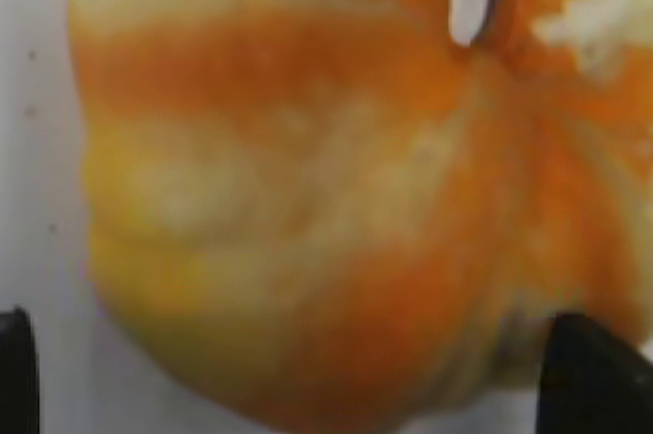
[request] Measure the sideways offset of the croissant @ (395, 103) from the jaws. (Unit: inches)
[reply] 0.5 right
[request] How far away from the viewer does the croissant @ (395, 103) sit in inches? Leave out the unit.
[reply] 4.0
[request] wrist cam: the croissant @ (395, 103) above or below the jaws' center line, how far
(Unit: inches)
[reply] 1.7 up
